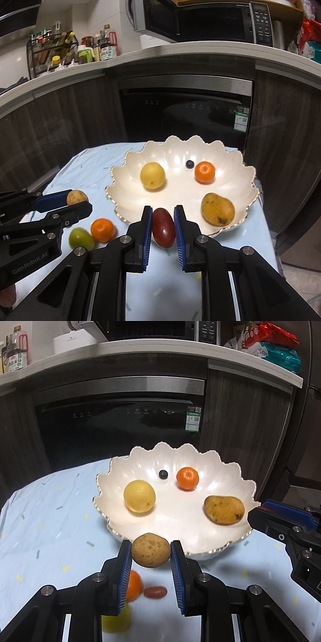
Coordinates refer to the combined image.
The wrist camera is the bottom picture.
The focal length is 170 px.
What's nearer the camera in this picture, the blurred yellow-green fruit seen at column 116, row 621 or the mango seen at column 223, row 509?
blurred yellow-green fruit
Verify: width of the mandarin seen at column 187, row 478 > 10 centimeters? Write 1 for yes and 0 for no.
0
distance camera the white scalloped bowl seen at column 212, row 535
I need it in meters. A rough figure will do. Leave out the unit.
0.27
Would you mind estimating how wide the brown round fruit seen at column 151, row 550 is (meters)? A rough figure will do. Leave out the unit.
0.03
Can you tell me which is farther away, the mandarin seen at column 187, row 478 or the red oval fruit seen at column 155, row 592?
mandarin
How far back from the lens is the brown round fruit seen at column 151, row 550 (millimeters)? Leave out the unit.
108
